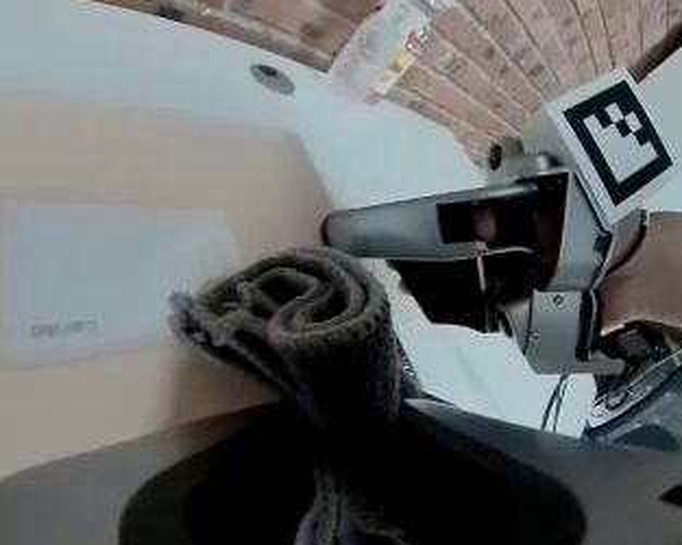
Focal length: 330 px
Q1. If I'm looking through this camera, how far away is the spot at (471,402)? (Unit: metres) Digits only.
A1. 0.285

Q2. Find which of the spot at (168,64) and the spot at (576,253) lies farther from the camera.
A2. spot at (168,64)

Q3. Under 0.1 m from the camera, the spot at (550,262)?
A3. no

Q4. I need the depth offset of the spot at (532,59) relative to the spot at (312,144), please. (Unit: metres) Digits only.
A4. 0.260

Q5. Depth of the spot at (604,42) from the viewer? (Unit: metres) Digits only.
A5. 0.590

